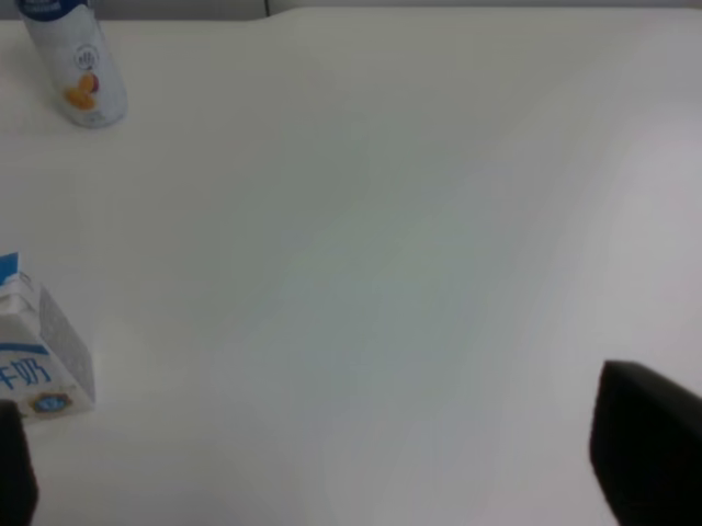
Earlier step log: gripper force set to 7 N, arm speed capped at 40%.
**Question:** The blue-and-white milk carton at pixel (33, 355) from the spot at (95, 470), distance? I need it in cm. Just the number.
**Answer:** 7.8

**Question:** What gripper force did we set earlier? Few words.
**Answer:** 7 N

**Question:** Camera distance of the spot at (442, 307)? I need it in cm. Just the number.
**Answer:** 44.0

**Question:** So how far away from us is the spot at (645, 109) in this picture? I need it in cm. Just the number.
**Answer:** 54.4

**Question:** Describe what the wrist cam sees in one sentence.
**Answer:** A mostly empty white tabletop with a milk carton and a can with orange fruit on its label at the left, and dark gripper fingers at the bottom corners.

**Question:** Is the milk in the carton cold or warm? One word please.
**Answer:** Unknown

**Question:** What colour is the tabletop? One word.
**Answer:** White

